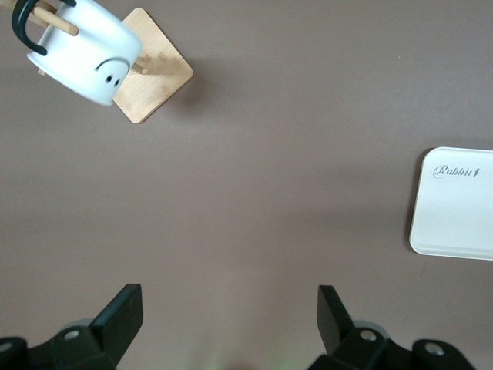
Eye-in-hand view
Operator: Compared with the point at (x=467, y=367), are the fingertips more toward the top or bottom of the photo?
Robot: top
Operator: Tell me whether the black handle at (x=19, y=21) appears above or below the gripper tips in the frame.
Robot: above
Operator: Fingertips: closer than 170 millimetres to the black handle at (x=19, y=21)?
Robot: no
